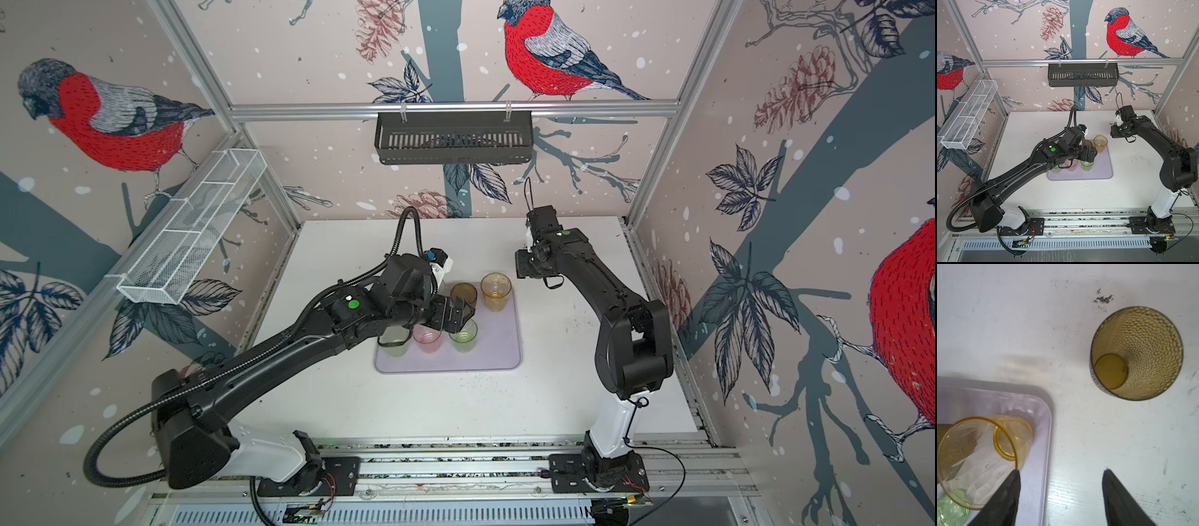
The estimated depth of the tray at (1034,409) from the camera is 22.6 centimeters.
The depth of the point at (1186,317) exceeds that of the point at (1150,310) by 9.3 centimeters.
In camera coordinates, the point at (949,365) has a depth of 23.6 centimeters.
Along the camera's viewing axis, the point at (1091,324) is 22.7 centimeters out.
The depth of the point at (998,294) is 23.4 centimeters.
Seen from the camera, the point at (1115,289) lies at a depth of 22.5 centimeters.
